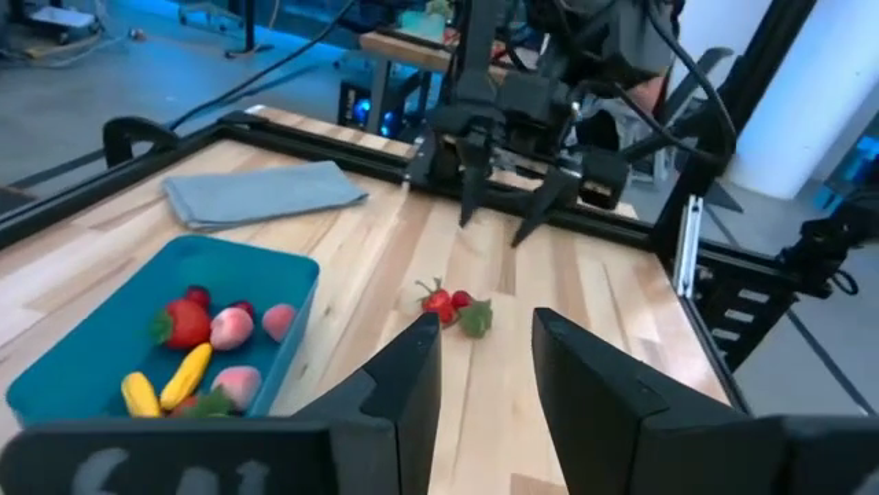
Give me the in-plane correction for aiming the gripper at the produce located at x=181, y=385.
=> left: 200 mm, down: 145 mm
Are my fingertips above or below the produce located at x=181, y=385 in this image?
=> above
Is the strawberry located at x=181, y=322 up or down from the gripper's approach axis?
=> down
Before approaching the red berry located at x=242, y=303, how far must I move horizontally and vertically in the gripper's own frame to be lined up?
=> left: 192 mm, down: 123 mm
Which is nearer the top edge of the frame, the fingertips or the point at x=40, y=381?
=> the fingertips
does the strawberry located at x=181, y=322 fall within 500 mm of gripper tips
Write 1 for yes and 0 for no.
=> 1
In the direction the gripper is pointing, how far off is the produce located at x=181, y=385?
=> about 170 mm
